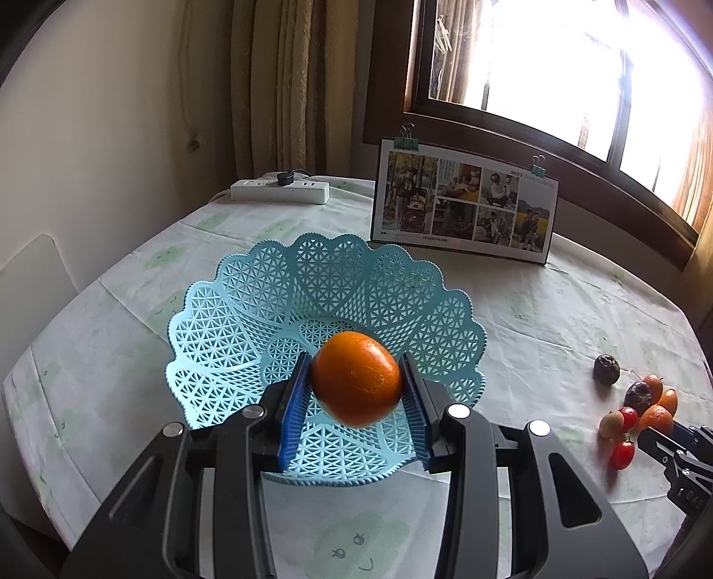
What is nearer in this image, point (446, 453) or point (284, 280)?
point (446, 453)

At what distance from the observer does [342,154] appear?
72.8 cm

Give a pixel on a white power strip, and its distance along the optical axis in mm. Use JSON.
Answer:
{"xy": [281, 192], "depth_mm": 454}

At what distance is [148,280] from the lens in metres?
0.27

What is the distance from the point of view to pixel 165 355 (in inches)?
7.73

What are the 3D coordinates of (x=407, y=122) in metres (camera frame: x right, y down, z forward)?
(0.155, -0.490, 0.676)

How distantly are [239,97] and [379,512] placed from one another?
2.981 ft

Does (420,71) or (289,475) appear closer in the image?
(289,475)

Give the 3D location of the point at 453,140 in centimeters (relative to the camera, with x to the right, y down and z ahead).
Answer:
(28.4, -42.8, 65.6)

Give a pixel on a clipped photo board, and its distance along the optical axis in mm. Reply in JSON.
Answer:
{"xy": [464, 205], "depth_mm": 346}

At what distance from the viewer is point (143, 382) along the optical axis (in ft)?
0.56

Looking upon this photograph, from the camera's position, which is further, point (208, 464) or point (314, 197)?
point (314, 197)

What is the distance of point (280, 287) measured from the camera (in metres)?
0.25

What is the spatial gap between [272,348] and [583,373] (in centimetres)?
31.7

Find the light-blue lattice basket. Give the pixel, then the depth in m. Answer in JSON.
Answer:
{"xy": [250, 312], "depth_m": 0.225}

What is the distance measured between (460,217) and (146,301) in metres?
0.41

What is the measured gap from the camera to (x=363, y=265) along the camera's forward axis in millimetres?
260

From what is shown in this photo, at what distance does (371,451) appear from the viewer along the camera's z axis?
5.34 inches

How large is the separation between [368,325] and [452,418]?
17.7 centimetres

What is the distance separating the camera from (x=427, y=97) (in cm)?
69.9
